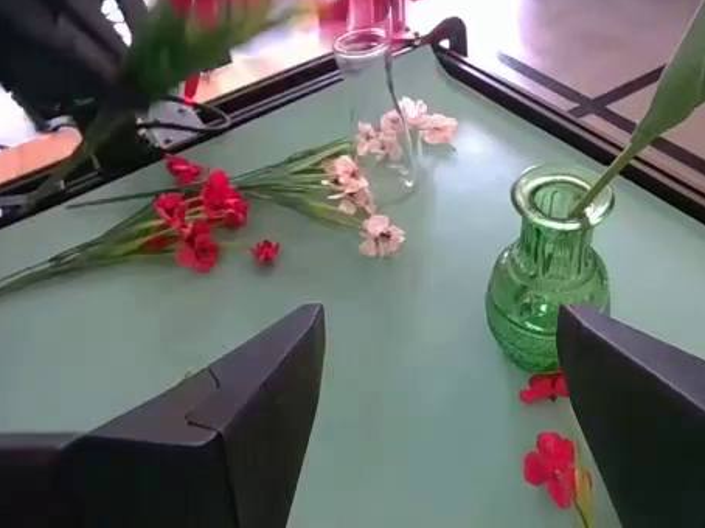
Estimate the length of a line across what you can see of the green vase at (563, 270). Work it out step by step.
Physical span ≈ 6.4 cm
Opposite edges: (492, 267), (606, 272)
Apparent span = √((606 - 492)² + (272 - 267)²) = 114 px
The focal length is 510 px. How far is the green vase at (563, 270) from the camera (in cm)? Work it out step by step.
Distance from the camera = focal length · physical span / apparent span = 510 · 6.4 / 114 = 28.6 cm
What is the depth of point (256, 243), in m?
0.433
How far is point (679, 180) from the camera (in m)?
0.418
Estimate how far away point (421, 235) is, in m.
0.425
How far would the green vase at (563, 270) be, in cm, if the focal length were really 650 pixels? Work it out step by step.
Distance from the camera = focal length · physical span / apparent span = 650 · 6.4 / 114 = 36.5 cm
